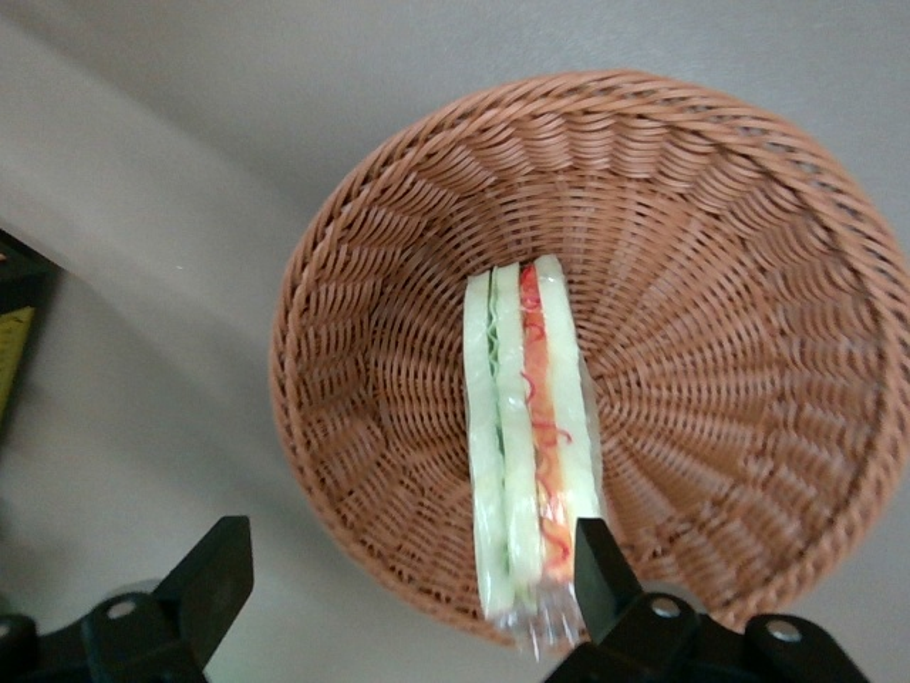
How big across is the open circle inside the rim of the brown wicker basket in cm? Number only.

27.0

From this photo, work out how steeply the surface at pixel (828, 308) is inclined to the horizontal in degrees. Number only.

60

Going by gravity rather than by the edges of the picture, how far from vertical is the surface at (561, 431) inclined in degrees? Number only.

43

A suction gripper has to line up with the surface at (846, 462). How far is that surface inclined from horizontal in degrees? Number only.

62

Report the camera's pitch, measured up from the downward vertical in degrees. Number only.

21

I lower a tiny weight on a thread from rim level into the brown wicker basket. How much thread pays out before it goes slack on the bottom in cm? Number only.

4.0

